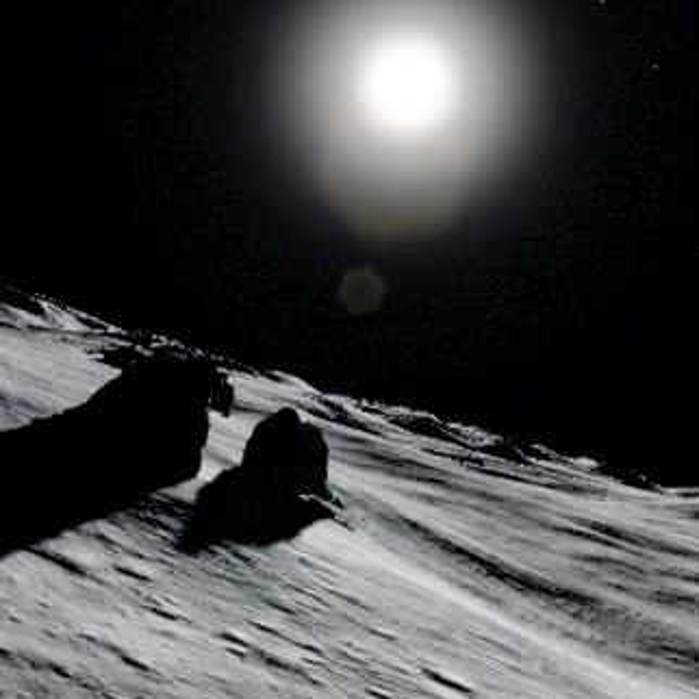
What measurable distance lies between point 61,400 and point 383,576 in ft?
77.7

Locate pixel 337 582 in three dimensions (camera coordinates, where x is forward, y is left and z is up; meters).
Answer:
(27.70, 0.49, -9.43)

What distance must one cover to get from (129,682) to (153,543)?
10.1 m

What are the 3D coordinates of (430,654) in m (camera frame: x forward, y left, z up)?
(22.54, -2.63, -9.99)

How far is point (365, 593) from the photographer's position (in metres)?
27.6

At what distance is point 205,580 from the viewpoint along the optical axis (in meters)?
21.9

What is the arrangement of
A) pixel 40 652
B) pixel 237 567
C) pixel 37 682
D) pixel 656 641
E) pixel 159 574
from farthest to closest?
1. pixel 656 641
2. pixel 237 567
3. pixel 159 574
4. pixel 40 652
5. pixel 37 682

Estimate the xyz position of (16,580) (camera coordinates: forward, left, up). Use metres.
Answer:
(17.14, 8.24, -5.79)

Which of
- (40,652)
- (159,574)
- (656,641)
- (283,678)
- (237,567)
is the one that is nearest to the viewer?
(40,652)

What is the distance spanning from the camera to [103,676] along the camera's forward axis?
46.0 ft

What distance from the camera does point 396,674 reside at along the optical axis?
19395 mm

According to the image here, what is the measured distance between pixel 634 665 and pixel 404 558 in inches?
899

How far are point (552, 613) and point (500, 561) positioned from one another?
1354 centimetres

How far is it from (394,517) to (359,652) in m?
53.0

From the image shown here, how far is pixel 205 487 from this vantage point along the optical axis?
35829mm

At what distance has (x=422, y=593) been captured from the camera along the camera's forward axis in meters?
34.3

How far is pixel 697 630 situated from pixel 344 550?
197 feet

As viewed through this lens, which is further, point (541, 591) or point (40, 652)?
point (541, 591)

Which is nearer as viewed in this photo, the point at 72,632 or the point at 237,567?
the point at 72,632

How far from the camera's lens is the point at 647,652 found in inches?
2500

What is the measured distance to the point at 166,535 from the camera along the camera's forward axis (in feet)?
83.0

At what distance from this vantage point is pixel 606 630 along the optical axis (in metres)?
66.3

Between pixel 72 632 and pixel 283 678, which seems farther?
pixel 283 678
